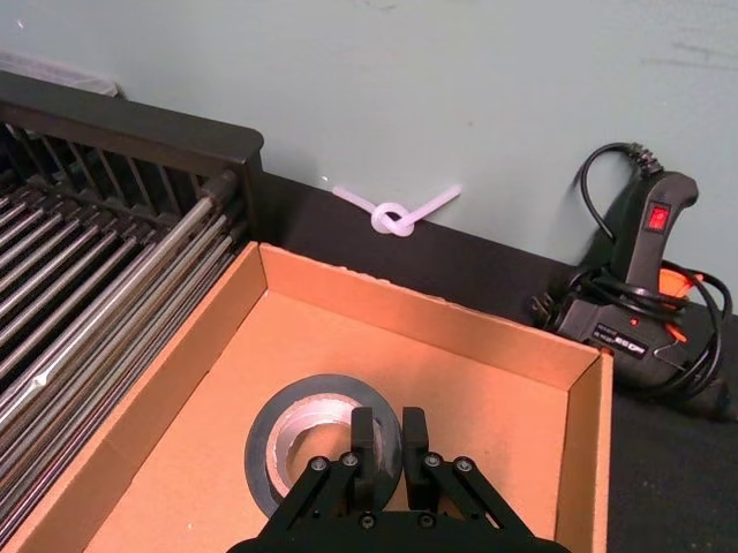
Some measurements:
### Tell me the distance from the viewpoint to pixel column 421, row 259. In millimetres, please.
312 millimetres

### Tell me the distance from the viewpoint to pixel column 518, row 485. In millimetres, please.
216 millimetres

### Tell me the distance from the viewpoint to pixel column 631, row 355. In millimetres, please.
229 millimetres

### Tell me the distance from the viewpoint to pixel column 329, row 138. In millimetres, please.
324 millimetres

